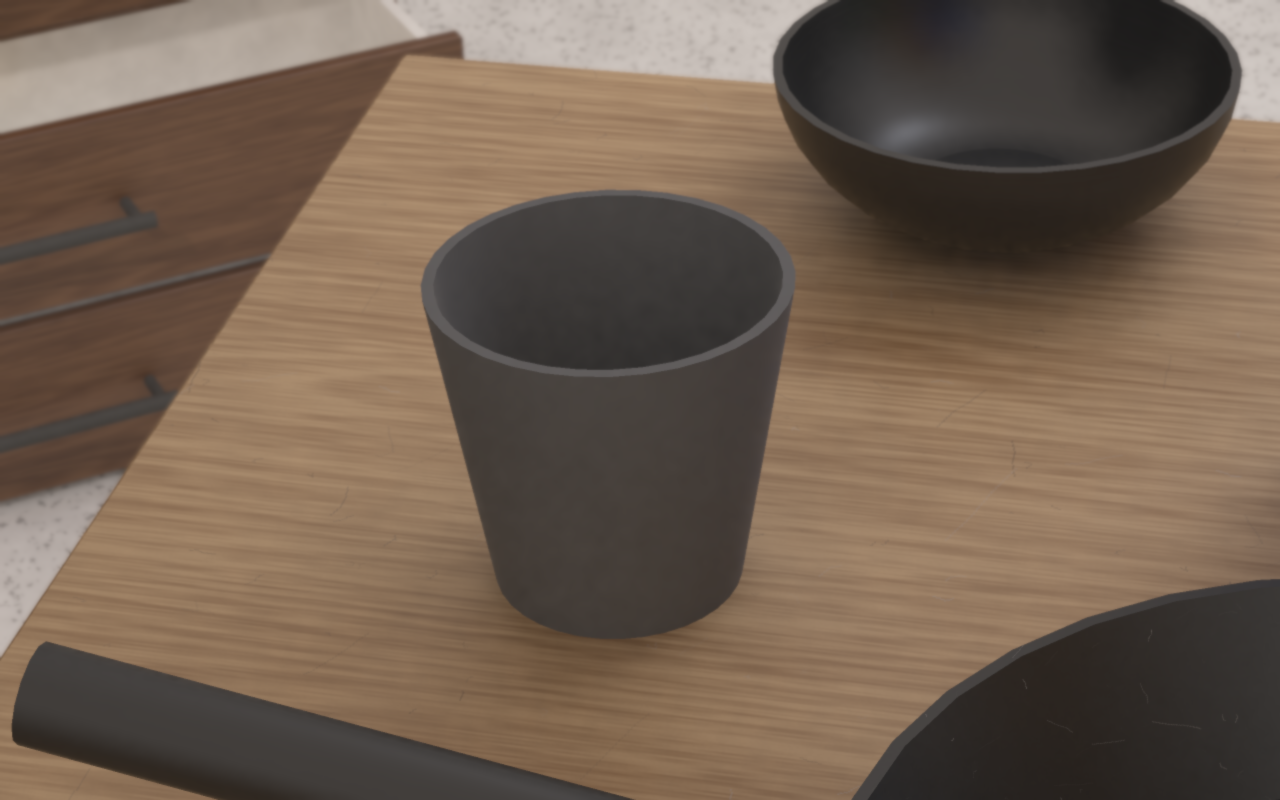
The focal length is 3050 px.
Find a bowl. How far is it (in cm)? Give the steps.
Position in the image: (1006, 112)
Edge pixels: (788, 126), (1227, 126)
Size in the image = 1227 − 788 = 439 px
Physical size ≈ 12.6 cm
Distance from the camera = focal length × physical size ÷ size in the image = 3050 × 12.6 ÷ 439 = 87.5 cm
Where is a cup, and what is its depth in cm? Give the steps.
Position in the image: (619, 450)
Edge pixels: (545, 626), (625, 190)
Size in the image = √((625 − 545)² + (626 − 190)²) = 443 px
Physical size ≈ 11.1 cm
Distance from the camera = focal length × physical size ÷ size in the image = 3050 × 11.1 ÷ 443 = 76.4 cm
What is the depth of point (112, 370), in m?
1.973
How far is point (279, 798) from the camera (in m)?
0.613
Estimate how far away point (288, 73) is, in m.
1.931
